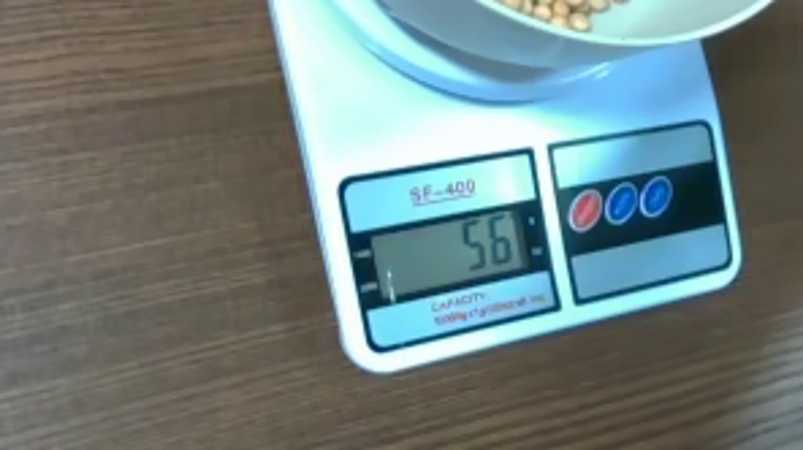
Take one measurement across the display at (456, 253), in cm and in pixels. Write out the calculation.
Real size: about 5.0 cm
Endpoints: (377, 271), (523, 238)
Size in pixels = sqrt((523 - 377)^2 + (271 - 238)^2) = 150 px
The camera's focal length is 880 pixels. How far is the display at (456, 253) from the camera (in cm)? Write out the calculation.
Depth = focal length * real size / size in pixels = 880 * 5.0 / 150 = 29.3 cm
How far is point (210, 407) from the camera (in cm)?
26.9
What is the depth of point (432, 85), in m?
0.282
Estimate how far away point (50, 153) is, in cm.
26.3
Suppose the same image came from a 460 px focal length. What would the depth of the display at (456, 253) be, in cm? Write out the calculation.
Depth = focal length * real size / size in pixels = 460 * 5.0 / 150 = 15.3 cm
